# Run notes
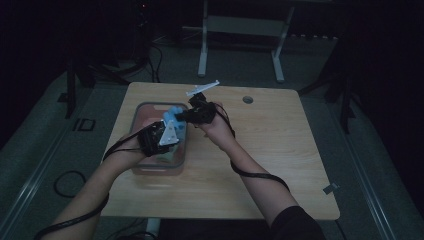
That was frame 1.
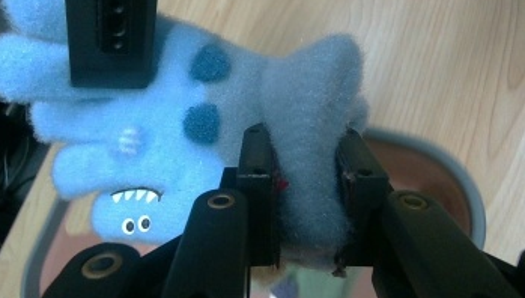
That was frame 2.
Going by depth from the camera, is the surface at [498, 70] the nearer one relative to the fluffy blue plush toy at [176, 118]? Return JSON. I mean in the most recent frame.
{"estimate": false}
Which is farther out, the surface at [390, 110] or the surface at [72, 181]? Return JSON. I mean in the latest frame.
{"estimate": "surface at [390, 110]"}
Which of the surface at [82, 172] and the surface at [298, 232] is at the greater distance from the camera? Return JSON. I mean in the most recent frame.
{"estimate": "surface at [82, 172]"}
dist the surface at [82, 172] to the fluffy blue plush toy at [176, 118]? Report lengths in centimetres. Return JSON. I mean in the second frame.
{"estimate_cm": 3.8}
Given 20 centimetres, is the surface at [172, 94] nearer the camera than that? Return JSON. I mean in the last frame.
{"estimate": true}
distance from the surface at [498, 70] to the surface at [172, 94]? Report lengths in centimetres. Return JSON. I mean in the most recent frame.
{"estimate_cm": 22.5}
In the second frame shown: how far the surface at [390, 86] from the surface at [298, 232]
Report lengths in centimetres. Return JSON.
{"estimate_cm": 20.2}
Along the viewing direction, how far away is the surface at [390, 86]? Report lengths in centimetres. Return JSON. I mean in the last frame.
{"estimate_cm": 24.9}
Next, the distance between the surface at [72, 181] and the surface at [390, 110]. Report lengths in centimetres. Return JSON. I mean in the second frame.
{"estimate_cm": 21.2}
